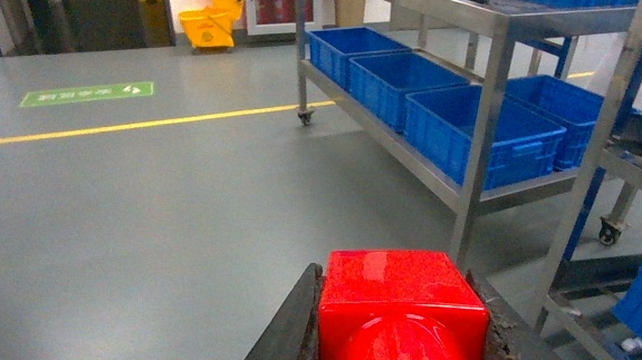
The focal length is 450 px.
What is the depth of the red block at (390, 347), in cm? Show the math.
True size: about 3.0 cm
Edges: (321, 347), (482, 347)
Size in pixels = 482 - 321 = 161 px
Depth = focal length * true size / size in pixels = 450 * 3.0 / 161 = 8.4 cm
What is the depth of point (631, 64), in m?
0.835
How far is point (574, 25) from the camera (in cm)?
107.0
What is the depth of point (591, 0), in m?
1.135
